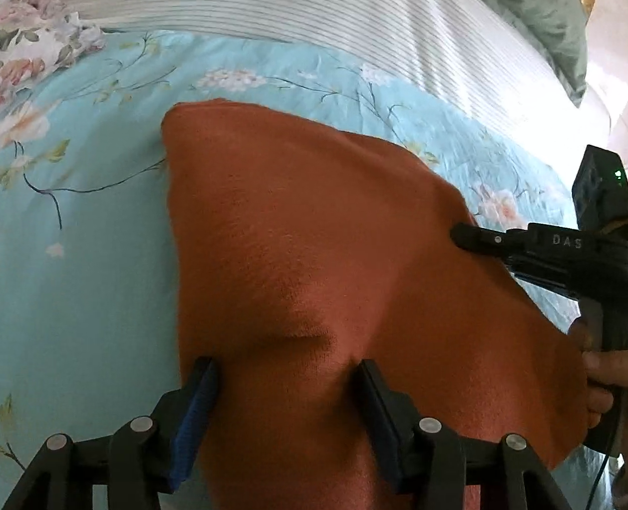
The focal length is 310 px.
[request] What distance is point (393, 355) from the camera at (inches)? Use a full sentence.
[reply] Seen from the camera, point (393, 355) lies at a depth of 4.9 inches.
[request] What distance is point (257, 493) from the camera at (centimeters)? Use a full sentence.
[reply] In camera coordinates, point (257, 493) has a depth of 7.5 centimeters.
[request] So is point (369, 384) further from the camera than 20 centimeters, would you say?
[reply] Nope.
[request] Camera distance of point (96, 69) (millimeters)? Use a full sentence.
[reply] Point (96, 69) sits 258 millimeters from the camera.
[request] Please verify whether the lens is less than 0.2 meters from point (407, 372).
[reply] Yep.
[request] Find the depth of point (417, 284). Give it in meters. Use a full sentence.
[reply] From the viewpoint of this photo, point (417, 284) is 0.155 meters away.
